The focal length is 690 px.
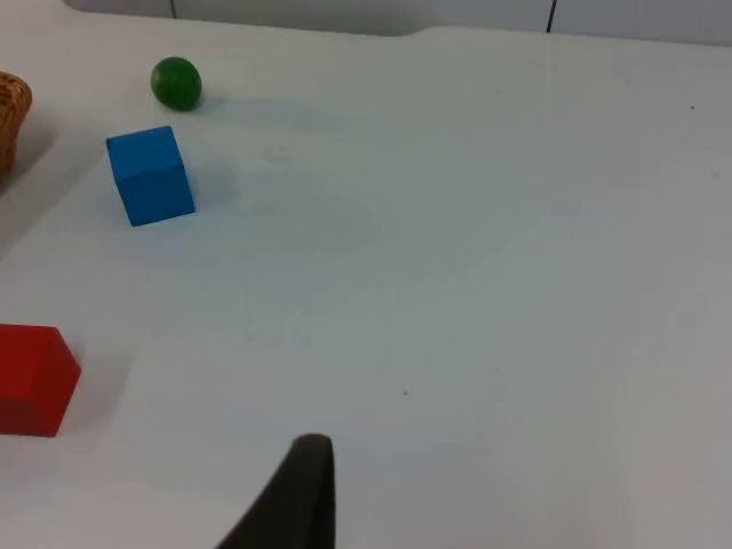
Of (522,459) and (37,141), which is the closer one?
(522,459)

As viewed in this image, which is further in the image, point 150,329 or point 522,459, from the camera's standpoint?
point 150,329

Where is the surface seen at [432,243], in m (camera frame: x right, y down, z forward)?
(0.051, -0.038, 0.519)

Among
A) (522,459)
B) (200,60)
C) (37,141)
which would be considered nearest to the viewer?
(522,459)

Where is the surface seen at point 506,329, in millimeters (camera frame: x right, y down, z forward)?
(93, 23, 459)

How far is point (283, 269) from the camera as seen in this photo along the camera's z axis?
0.501m

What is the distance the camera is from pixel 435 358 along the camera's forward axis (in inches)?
17.43

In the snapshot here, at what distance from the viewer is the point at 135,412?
0.417 m

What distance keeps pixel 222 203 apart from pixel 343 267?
12.0cm

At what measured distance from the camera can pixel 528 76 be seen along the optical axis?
672mm

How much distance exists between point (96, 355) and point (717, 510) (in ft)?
1.226

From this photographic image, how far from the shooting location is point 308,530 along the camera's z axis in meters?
0.083

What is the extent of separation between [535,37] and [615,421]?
46.0 centimetres

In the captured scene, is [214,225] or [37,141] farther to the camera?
[37,141]

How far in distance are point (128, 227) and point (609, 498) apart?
0.381 m

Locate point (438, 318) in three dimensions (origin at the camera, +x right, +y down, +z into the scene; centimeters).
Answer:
(4.9, 1.6, 46.6)

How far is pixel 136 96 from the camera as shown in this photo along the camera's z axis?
0.646 meters

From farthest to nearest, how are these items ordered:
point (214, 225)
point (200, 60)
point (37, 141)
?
point (200, 60), point (37, 141), point (214, 225)

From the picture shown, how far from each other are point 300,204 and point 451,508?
273 mm

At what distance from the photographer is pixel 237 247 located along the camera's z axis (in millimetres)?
516

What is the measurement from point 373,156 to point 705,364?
30.1 centimetres

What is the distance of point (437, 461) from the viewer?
39.3cm

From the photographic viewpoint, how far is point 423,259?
507 mm
